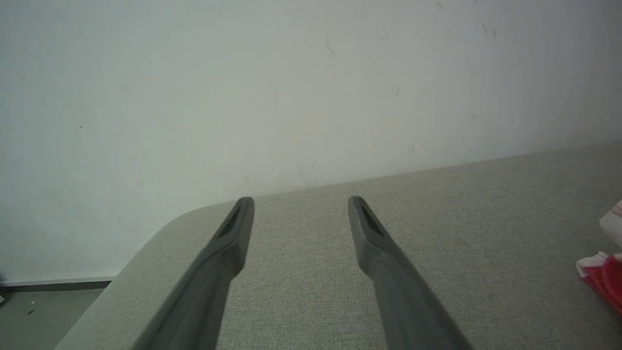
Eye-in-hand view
distance from camera to the spot at x=507, y=164 - 36.4 centimetres
the spot at x=510, y=302 camera range - 17.8 centimetres
Euclidean the spot at x=278, y=51–the spot at x=507, y=164 - 44.6 centimetres
foreground pick, the spot at x=308, y=274 vs the spot at x=223, y=40 - the spot at x=308, y=274
